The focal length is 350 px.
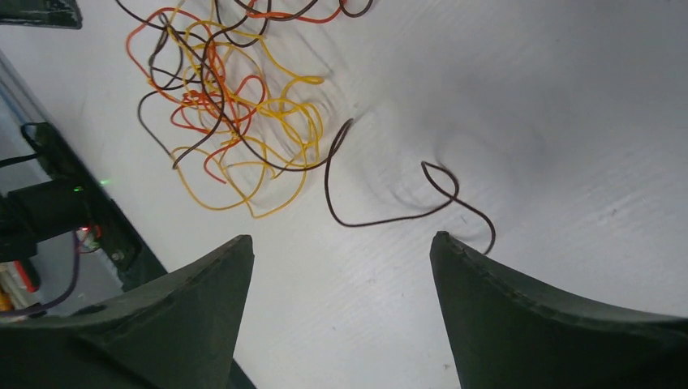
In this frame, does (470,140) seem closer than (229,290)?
No

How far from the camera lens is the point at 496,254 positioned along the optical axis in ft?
0.648

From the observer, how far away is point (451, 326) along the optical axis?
12.3 centimetres

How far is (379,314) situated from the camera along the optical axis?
256 millimetres

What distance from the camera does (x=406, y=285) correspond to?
23.5 centimetres

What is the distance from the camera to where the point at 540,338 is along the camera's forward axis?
0.067 meters

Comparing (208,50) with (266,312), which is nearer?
(208,50)

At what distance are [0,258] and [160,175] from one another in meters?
0.216

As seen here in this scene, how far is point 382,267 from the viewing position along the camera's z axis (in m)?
0.240

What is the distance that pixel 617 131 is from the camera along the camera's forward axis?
151 mm

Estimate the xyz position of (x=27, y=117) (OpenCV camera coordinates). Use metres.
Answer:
(-0.393, -0.100, 0.431)

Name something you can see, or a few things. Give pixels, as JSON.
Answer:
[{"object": "loose dark brown strand", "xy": [381, 221]}]

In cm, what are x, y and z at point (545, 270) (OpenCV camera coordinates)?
(10.8, 3.9, 18.7)

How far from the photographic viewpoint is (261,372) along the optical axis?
1.204 feet

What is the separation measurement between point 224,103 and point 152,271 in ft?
0.852

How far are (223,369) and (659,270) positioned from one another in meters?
0.193

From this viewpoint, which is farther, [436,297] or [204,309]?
[436,297]

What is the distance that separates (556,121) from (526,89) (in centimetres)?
2.0
